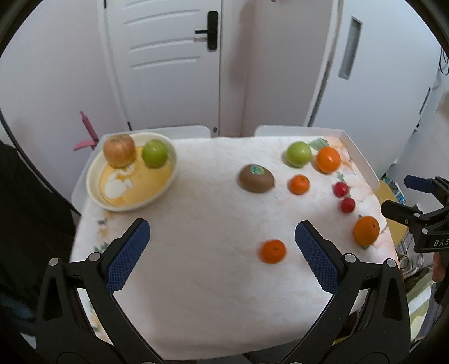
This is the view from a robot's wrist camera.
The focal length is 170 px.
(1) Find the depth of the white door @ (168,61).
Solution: Its depth is about 0.92 m.
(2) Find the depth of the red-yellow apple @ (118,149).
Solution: Its depth is about 0.28 m.
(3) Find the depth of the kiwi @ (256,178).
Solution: Its depth is about 0.28 m.
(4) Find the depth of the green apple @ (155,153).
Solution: Its depth is about 0.30 m.
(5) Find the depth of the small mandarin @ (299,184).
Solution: Its depth is about 0.29 m.
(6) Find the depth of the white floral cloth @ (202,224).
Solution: Its depth is about 0.26 m.
